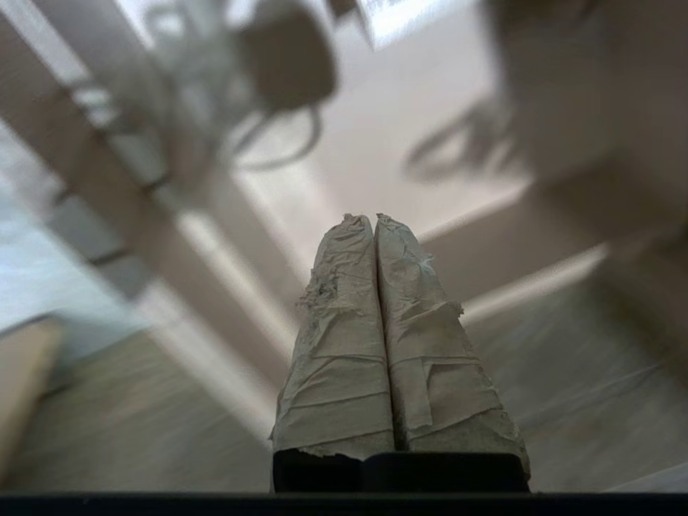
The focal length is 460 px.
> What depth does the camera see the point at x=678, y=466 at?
37.5 centimetres
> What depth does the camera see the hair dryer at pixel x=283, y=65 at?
38.8 centimetres
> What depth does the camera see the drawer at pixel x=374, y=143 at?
44.0 centimetres
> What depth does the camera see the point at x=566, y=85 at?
42.9 centimetres
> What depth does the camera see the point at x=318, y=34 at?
37.8 centimetres
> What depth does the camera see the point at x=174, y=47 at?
36.8 centimetres
